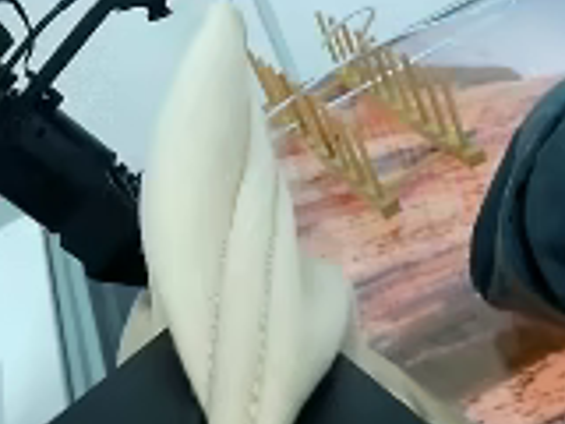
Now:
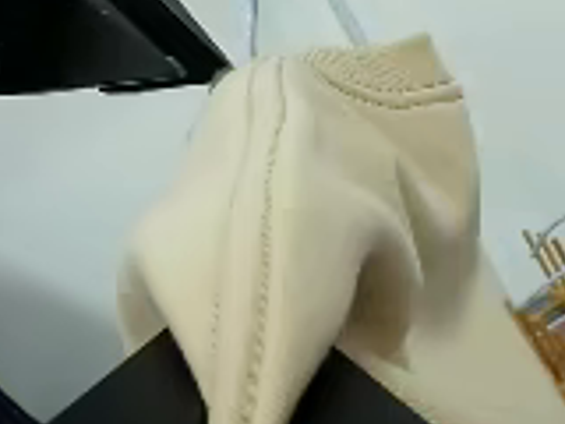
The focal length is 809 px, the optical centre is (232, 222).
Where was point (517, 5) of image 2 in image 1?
out of view
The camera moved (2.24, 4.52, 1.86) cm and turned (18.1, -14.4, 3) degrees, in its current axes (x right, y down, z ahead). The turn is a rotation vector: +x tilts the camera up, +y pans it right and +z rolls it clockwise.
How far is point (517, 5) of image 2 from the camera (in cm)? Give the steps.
In image 1: out of view, so can't triangulate
Estimated depth ≈ 97.2 cm
